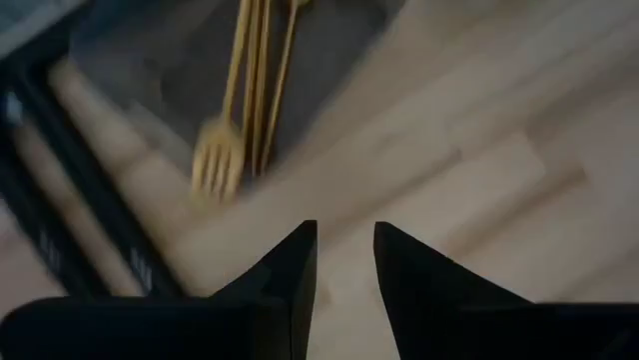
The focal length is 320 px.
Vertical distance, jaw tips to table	15.6 cm.
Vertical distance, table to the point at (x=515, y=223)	0.0 cm.
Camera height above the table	26.5 cm.
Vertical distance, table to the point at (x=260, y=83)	2.3 cm.
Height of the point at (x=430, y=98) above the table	0.0 cm.
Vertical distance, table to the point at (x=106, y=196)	1.8 cm.
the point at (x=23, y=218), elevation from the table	1.6 cm.
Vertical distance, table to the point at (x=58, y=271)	1.7 cm.
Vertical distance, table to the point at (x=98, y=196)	1.8 cm.
